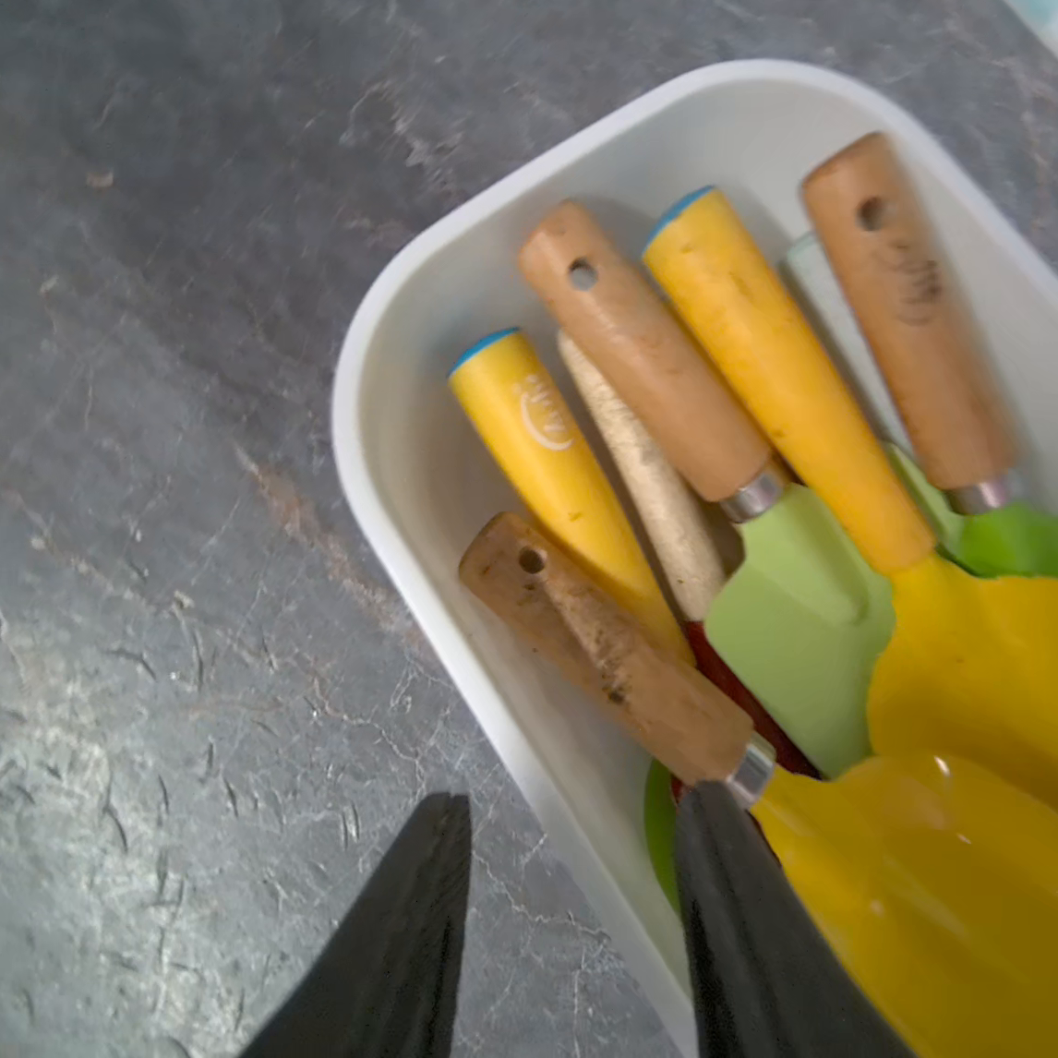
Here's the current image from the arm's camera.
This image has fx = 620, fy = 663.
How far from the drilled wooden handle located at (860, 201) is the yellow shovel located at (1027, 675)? 11.3 centimetres
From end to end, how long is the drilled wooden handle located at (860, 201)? 8.2 centimetres
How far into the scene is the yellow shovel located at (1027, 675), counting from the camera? 14.9 centimetres
